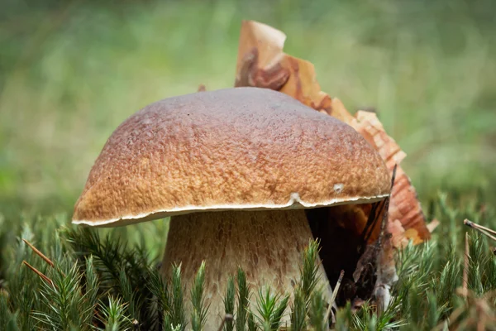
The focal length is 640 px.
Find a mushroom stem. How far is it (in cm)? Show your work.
Pixel: (241, 249)
Opposite edges: (164, 256), (321, 264)
Apparent size = √((321 − 164)² + (264 − 256)²) = 157 px
Physical size ≈ 5.6 cm
Distance = focal length × physical size / apparent size = 640 × 5.6 / 157 = 22.8 cm
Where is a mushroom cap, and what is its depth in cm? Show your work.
Pixel: (229, 160)
Opposite edges: (90, 172), (373, 150)
Apparent size = √((373 − 90)² + (172 − 150)²) = 284 px
Physical size ≈ 9.1 cm
Distance = focal length × physical size / apparent size = 640 × 9.1 / 284 = 20.5 cm
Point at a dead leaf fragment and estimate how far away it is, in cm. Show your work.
Pixel: (309, 92)
Opposite edges: (241, 26), (428, 237)
Apparent size = √((428 − 241)² + (237 − 26)²) = 282 px
Physical size ≈ 12.0 cm
Distance = focal length × physical size / apparent size = 640 × 12.0 / 282 = 27.2 cm
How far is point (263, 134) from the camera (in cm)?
20.3
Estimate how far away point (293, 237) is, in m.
0.230
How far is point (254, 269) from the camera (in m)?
0.221
